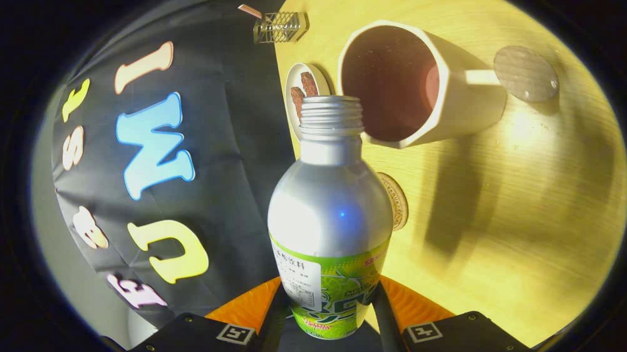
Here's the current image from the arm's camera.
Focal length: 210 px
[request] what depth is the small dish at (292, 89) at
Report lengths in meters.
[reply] Its depth is about 0.423 m.
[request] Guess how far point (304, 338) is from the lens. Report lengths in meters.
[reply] Looks like 0.609 m.
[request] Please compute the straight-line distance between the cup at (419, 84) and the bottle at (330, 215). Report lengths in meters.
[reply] Somewhere around 0.145 m.
